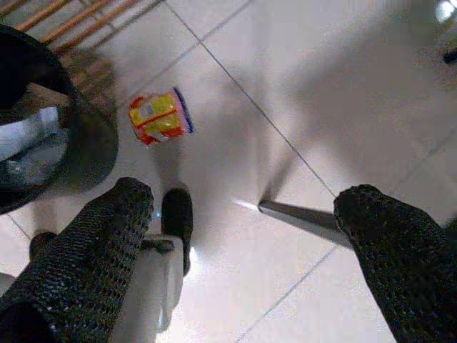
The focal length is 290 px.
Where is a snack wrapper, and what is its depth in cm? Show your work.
Pixel: (159, 116)
Opposite edges: (132, 125), (186, 108)
Span in pixels = sqrt((186 - 132)^2 + (125 - 108)^2) = 57 px
Physical span ≈ 11.8 cm
Depth = focal length * physical span / span in pixels = 290 * 11.8 / 57 = 60.0 cm
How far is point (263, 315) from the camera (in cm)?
64.4
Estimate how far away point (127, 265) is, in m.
0.081
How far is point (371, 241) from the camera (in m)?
0.081
